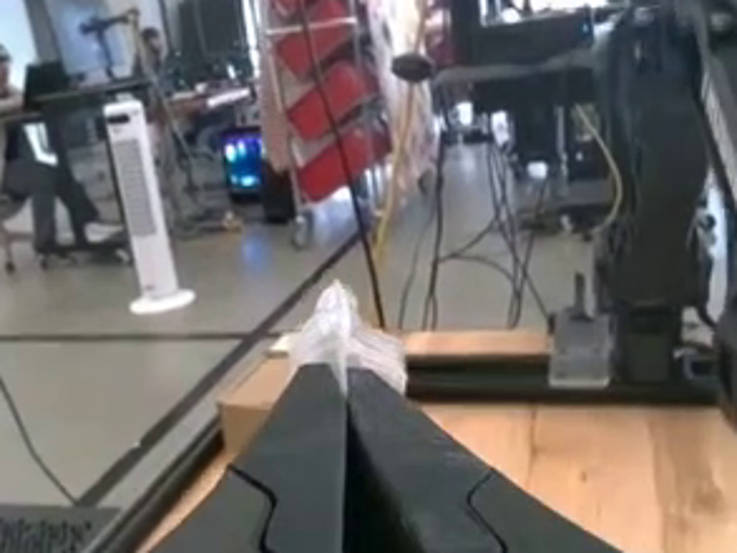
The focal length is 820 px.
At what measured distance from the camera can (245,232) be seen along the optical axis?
187.51 inches

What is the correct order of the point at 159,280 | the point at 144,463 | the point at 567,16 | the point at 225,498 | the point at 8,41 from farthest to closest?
the point at 8,41
the point at 159,280
the point at 144,463
the point at 567,16
the point at 225,498

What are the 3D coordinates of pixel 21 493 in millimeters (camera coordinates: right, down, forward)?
(-958, 602, 2153)

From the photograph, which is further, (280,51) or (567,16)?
(280,51)

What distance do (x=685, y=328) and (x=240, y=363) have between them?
228.8 centimetres

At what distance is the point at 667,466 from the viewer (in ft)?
2.08

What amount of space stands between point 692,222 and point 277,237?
4.02 metres

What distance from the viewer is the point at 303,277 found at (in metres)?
3.79

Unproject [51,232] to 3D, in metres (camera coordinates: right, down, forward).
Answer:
(-1.760, -0.244, 4.343)

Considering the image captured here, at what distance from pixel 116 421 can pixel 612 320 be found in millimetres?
2105

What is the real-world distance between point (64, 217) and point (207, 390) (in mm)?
2283

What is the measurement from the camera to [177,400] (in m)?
2.63

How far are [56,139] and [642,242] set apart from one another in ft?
13.41

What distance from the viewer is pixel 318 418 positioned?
8.6 centimetres

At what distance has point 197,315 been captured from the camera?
3.44m

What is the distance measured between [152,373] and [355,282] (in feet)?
3.38

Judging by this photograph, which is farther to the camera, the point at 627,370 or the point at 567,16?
the point at 567,16

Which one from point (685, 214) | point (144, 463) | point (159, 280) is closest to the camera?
point (685, 214)

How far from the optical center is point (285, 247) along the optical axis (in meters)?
4.35

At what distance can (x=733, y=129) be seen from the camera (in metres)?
0.34

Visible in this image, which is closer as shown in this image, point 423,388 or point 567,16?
point 423,388

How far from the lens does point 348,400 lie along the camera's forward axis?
0.09 metres

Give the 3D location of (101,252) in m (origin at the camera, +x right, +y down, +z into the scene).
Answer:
(-1.510, -0.135, 4.464)
